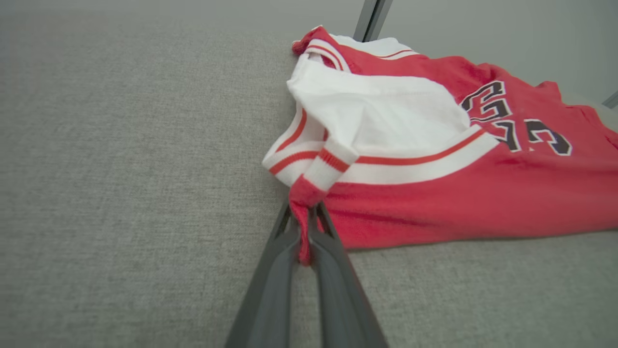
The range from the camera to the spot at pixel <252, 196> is 12.4 centimetres.
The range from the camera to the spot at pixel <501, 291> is 12.5 centimetres.
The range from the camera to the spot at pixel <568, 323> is 12.3 centimetres.
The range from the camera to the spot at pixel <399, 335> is 10.3 centimetres.
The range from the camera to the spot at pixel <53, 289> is 8.6 centimetres.
